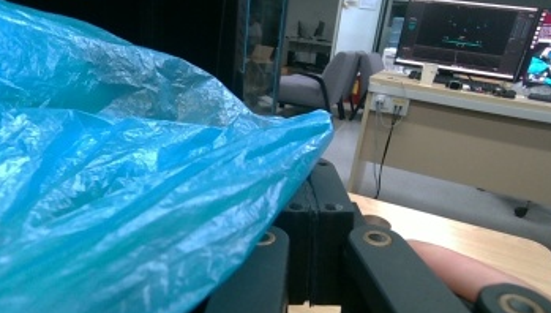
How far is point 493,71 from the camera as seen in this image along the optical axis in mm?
1814

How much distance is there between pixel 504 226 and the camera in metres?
1.967

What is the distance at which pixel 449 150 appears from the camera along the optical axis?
156.4 cm

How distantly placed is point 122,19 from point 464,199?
221.8cm

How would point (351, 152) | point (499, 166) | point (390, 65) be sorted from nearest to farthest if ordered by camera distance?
point (499, 166), point (351, 152), point (390, 65)

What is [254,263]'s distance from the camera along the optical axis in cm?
6.5

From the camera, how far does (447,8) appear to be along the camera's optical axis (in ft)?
5.908

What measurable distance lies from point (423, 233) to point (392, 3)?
4.847 metres

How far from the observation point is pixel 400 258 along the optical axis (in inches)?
2.62

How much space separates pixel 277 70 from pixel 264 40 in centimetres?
28.8

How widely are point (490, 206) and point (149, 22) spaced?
7.356ft

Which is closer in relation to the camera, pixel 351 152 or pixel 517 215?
pixel 517 215

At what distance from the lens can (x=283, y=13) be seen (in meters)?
1.949

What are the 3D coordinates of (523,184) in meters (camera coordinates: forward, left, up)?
(1.495, -1.078, -0.120)

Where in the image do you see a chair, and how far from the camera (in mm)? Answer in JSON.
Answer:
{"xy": [332, 75], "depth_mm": 3501}

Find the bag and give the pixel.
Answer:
(95, 193)

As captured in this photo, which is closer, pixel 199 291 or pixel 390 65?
pixel 199 291

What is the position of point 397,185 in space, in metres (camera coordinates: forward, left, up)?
(2.330, -0.823, -0.199)

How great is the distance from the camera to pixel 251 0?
5.258 ft
